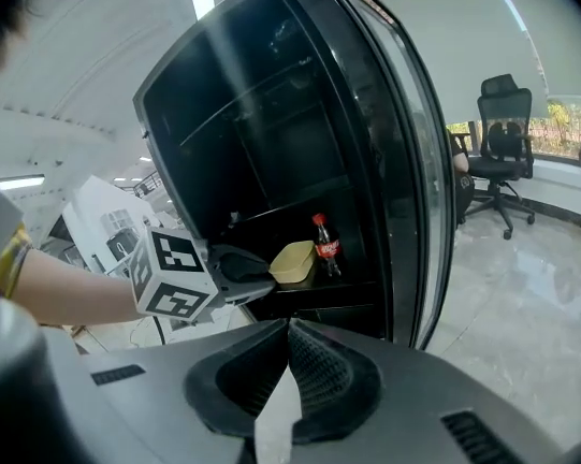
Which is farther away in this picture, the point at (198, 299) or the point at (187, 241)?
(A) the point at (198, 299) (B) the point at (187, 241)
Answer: (B)
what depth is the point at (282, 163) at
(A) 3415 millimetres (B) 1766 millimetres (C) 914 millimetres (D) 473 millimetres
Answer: (D)
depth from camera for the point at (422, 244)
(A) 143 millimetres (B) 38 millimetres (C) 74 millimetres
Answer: (A)
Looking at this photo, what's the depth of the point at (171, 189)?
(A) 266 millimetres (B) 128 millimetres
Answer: (A)
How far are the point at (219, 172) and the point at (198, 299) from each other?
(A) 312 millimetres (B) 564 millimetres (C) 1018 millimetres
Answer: (A)
